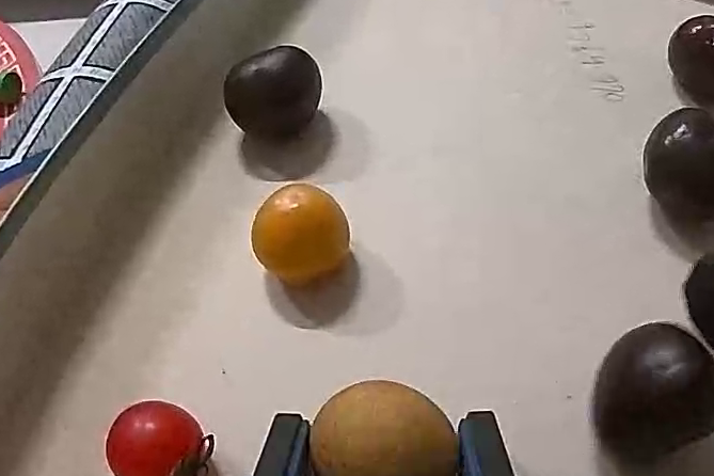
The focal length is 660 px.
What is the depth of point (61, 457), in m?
0.134
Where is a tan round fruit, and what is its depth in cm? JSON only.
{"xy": [384, 445], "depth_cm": 10.6}
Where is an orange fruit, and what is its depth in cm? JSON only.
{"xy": [300, 234], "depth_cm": 14.3}
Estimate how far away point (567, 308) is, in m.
0.146
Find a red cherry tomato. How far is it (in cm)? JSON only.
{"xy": [156, 445], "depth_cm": 11.7}
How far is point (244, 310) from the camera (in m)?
0.152
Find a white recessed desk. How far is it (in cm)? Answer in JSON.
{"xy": [486, 46], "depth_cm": 20.1}
